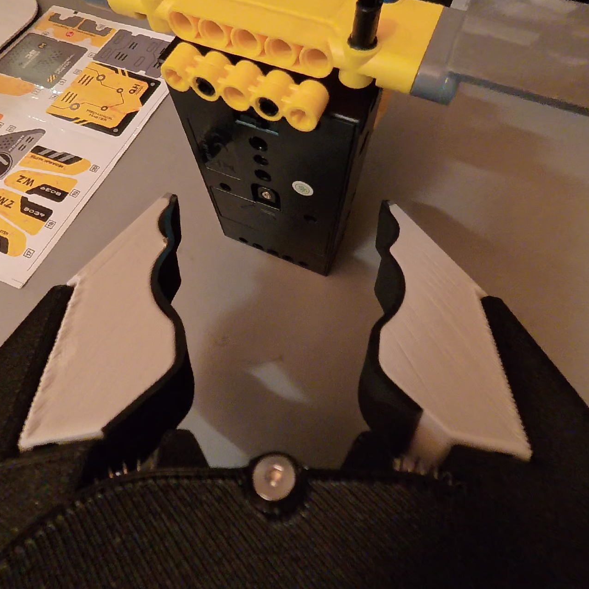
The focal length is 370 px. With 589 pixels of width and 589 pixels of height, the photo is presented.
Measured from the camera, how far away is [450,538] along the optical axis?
2.05 inches

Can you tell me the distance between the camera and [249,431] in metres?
0.160

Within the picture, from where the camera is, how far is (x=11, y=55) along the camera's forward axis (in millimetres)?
224

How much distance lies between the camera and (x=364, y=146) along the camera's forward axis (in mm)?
112

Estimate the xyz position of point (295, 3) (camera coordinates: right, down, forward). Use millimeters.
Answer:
(0, -62, 69)

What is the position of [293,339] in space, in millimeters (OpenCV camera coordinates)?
(-1, 18, 172)

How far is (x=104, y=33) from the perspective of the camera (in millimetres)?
233

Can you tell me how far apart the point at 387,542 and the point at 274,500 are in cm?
1.5

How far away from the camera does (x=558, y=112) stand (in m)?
0.218

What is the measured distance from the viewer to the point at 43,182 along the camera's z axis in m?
0.194

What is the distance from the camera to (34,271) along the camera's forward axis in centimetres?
17.8

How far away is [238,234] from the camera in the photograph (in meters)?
0.175

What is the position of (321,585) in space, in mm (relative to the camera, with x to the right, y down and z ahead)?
(3, 32, 48)
